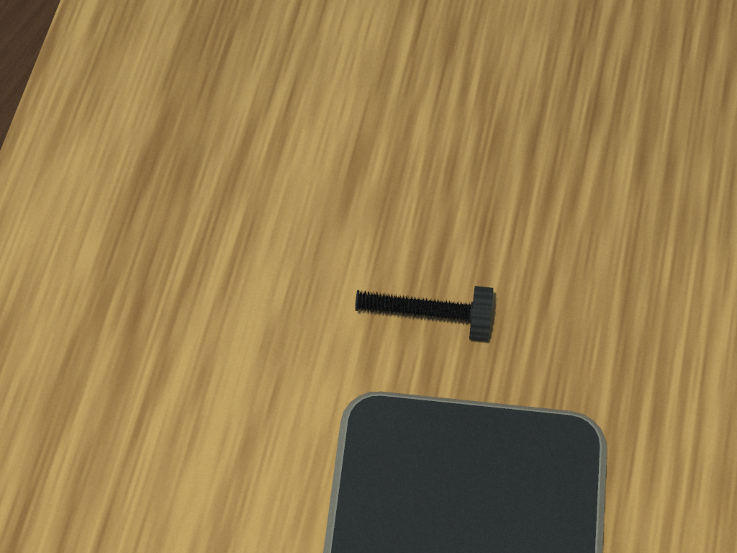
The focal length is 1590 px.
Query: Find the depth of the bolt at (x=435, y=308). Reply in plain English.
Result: Depth: 42.2 centimeters.
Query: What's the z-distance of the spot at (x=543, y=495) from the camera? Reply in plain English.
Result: Somewhere near 39.7 centimeters.
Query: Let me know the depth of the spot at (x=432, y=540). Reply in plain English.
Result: I'd say 39.2 centimeters.
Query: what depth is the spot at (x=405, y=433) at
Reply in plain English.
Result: 40.6 centimeters from the camera.
